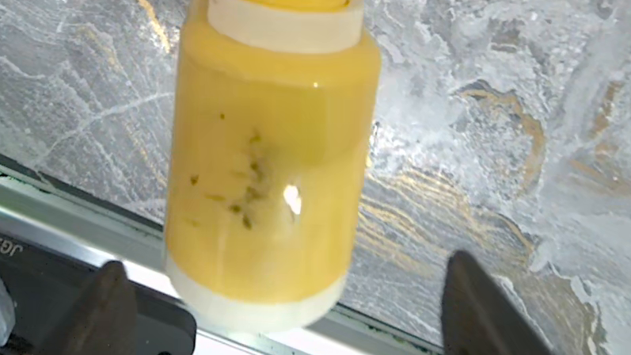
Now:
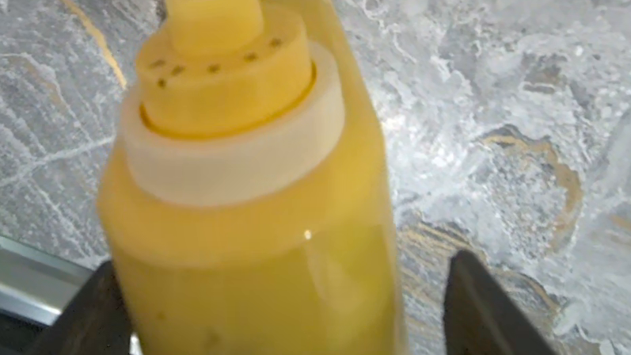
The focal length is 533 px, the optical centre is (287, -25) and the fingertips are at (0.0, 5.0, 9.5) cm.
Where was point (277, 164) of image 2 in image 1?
[321, 38]
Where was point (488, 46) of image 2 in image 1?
[460, 13]
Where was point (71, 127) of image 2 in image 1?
[124, 86]
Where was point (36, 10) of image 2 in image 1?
out of view
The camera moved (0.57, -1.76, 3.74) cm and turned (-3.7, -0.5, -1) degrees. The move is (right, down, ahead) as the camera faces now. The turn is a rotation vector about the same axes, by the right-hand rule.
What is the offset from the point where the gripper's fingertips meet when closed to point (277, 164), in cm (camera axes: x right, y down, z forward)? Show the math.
In image 1: (321, 38)
Lens distortion: small
Without the rotation = (321, 38) rotated by (3.7, 0.5, 1) degrees = (325, 4)
Parallax in y = 4 − 164 = -160 px
Pixels from centre = 4 − (-25) = 29 px
Depth = (focal length × move down − pixels from centre × move ahead) / parallax = (533 × (-1.76) − 29 × 3.74) / (-160) = (-938.08 − 108.46) / (-160) = -1046.54 / (-160) = 6.5 cm
Right of the camera = (x − centre x) × depth / focal length = (277 − 287) × 6.5 / 533 = -0.1 cm
Down from the camera = (y − centre y) × depth / focal length = (164 − (-25)) × 6.5 / 533 = 2.3 cm
From the fingertips = (right, down, depth) − fingertips = (-0.1, 2.3, 6.5) − (0.0, 5.0, 9.5) = (-0.1, -2.7, -3.0) cm
Between the fingers? no
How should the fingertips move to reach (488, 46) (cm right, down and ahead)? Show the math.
In image 1: (460, 13)
Lens distortion: small
Without the rotation = (460, 13) rotated by (3.7, 0.5, 1) degrees = (464, -18)
Parallax in y = -18 − 46 = -64 px
Pixels from centre = -18 − (-25) = 7 px
Depth = (focal length × move down − pixels from centre × move ahead) / parallax = (533 × (-1.76) − 7 × 3.74) / (-64) = (-938.08 − 26.18) / (-64) = -964.26 / (-64) = 15.1 cm
Right of the camera = (x − centre x) × depth / focal length = (488 − 287) × 15.1 / 533 = 5.7 cm
Down from the camera = (y − centre y) × depth / focal length = (46 − (-25)) × 15.1 / 533 = 2.0 cm
From the fingertips = (right, down, depth) − fingertips = (5.7, 2.0, 15.1) − (0.0, 5.0, 9.5) = (5.7, -3.0, 5.6) cm
Between the fingers? no
